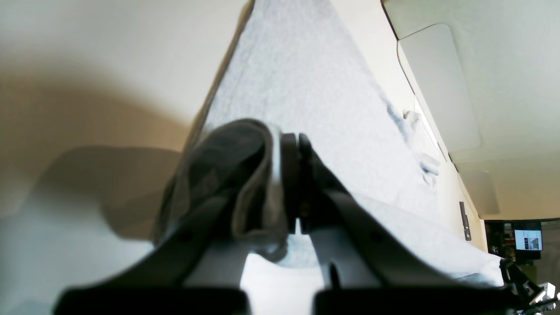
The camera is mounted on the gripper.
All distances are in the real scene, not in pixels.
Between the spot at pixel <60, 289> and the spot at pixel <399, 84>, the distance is 0.59 m.
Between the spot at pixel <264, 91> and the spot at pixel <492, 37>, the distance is 0.63 m.
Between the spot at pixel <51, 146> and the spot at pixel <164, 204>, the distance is 0.06 m.
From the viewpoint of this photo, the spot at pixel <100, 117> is 0.12 m away.
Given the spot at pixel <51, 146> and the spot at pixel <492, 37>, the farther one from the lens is the spot at pixel <492, 37>.
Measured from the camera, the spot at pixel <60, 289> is 0.10 m away.
